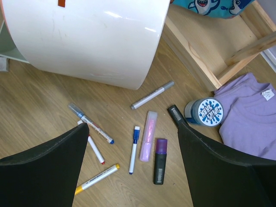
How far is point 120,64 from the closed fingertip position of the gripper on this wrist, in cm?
10.0

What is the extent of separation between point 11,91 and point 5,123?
7.3cm

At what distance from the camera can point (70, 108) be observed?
38.7cm

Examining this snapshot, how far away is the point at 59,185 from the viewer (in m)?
0.095

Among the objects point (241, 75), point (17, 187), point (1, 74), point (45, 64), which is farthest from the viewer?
point (241, 75)

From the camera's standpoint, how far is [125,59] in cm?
21.0

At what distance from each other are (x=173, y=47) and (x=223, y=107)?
192 millimetres

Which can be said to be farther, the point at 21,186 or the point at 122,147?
the point at 122,147

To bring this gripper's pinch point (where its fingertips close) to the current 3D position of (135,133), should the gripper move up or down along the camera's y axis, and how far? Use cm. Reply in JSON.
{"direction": "down", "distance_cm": 4.7}

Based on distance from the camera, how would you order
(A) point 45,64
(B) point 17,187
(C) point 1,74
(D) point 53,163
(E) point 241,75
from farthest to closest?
(E) point 241,75
(C) point 1,74
(A) point 45,64
(D) point 53,163
(B) point 17,187

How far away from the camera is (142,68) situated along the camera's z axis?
0.219 meters

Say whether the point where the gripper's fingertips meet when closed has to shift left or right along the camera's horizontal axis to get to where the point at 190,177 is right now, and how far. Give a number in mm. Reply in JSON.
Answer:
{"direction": "right", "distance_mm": 41}

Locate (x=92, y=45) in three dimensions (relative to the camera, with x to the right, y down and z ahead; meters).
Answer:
(-0.054, -0.069, 0.196)

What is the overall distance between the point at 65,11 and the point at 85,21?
0.022 metres

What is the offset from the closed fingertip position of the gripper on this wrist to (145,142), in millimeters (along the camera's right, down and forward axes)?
(21, 69, 244)

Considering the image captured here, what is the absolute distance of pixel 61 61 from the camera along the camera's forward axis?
222mm

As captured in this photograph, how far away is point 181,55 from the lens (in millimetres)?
416

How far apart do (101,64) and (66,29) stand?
5.8 centimetres

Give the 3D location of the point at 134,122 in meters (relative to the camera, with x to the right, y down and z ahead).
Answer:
(-0.012, 0.042, 0.408)

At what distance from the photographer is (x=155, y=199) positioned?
0.400 metres

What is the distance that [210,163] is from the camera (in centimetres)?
8.1

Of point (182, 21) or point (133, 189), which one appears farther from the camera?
point (182, 21)

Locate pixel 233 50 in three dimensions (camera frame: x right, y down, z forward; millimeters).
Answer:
(254, -146, 452)

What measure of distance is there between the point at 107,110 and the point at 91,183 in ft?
0.544

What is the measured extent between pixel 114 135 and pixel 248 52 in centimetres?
35.4

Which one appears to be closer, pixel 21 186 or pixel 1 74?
pixel 21 186

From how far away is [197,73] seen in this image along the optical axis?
411 millimetres
